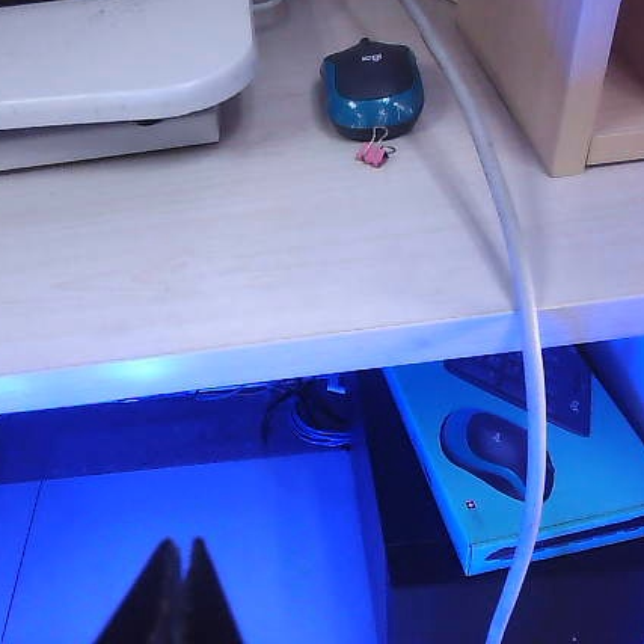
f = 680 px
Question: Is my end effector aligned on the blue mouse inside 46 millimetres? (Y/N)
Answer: N

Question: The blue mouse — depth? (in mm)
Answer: 381 millimetres

